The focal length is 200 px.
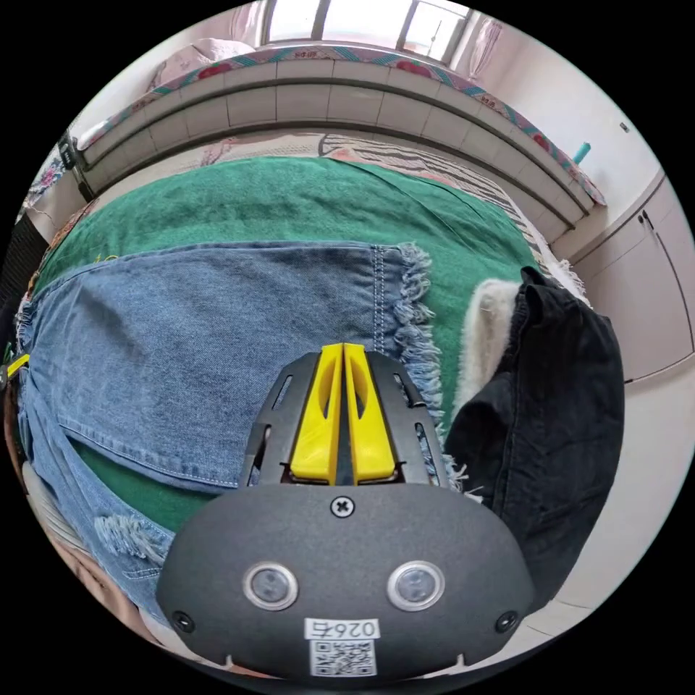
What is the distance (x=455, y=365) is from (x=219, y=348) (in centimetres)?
30.5

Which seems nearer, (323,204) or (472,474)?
(472,474)

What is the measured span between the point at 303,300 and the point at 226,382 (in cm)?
13.1

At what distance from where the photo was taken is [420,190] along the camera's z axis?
363 mm

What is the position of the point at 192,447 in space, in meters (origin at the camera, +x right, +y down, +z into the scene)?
(-0.183, 0.110, 0.179)

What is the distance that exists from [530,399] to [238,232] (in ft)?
1.633

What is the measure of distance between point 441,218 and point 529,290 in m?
0.259

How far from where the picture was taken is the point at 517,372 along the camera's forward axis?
19.8 centimetres

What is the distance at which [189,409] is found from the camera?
0.192 m

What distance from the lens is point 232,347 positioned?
21.8 centimetres

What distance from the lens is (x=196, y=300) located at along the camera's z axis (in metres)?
0.228

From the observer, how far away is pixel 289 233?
0.966 ft

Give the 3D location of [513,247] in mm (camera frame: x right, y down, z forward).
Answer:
(410, -262, 373)

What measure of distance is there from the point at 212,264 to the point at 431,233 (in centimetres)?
38.9

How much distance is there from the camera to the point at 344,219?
0.320m

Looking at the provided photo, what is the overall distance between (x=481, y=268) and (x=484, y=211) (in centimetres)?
23.4

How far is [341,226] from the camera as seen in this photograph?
0.315m

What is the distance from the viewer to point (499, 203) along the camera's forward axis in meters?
0.470

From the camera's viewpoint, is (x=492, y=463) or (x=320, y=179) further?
(x=320, y=179)

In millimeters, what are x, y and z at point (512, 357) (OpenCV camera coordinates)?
(199, 6, 204)

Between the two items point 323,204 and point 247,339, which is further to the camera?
point 323,204
